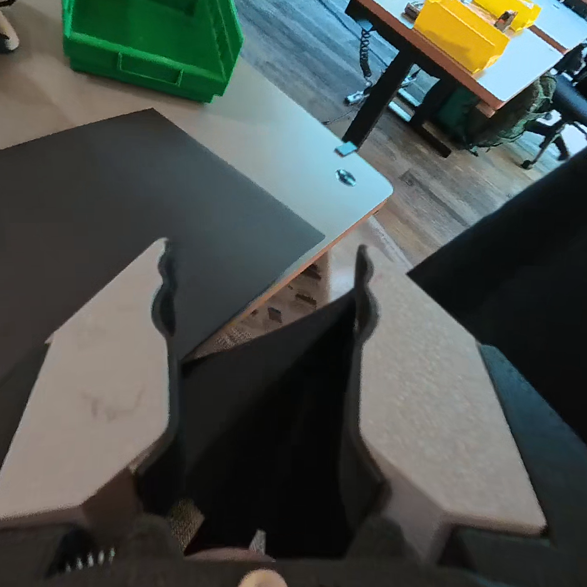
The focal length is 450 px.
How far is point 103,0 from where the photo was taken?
673mm

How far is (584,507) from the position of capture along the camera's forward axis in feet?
0.217

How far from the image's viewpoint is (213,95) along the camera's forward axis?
621 millimetres

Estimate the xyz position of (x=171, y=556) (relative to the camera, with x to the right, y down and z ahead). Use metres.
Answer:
(-0.016, 0.033, 0.056)

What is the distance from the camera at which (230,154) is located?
1.934 feet

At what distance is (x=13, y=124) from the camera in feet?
1.506

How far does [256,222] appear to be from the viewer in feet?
1.652

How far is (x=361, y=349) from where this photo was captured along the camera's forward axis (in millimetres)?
95

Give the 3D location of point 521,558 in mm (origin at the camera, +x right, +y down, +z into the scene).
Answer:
(29, 34, 60)

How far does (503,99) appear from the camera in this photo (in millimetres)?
1528

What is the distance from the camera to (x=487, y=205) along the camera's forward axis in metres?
2.634
